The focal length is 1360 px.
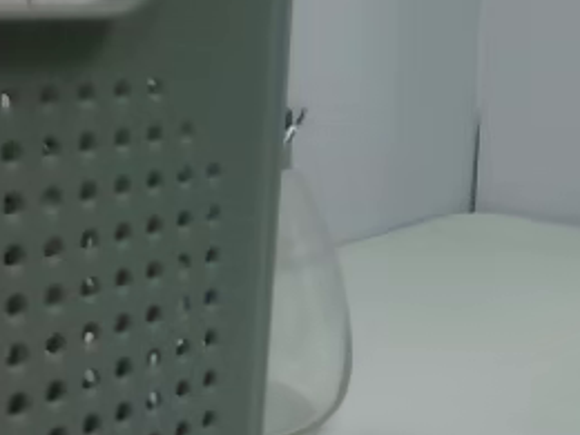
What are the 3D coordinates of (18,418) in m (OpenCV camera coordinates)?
(-0.054, 0.041, 0.278)

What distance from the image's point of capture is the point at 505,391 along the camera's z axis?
543mm

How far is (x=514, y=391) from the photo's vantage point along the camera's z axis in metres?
0.543

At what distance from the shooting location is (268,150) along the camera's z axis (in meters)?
0.335

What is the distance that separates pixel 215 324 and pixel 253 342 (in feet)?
0.058

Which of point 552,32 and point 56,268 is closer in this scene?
point 56,268

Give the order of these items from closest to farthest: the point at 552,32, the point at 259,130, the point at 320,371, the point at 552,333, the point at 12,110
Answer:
the point at 12,110, the point at 259,130, the point at 320,371, the point at 552,333, the point at 552,32

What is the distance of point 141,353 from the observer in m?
0.305

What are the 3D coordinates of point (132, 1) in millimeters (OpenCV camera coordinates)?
(-31, -43, 275)

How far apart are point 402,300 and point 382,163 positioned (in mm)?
167

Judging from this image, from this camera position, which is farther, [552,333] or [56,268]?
[552,333]

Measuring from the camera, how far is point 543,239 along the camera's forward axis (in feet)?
2.747

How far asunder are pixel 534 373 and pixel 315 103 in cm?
25.6

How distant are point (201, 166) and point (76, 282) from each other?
0.044 metres

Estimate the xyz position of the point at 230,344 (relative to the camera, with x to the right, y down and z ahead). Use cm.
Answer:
(-1.4, 3.1, 33.3)

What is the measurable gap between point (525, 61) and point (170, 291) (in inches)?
24.26

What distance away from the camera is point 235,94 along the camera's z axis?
31.9 centimetres

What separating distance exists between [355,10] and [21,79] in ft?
1.757

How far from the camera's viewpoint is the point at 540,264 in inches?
30.22

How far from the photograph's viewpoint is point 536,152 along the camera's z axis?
892 mm

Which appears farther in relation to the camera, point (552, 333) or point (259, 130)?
point (552, 333)

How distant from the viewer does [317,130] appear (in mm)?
775

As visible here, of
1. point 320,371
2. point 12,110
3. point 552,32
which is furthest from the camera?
point 552,32
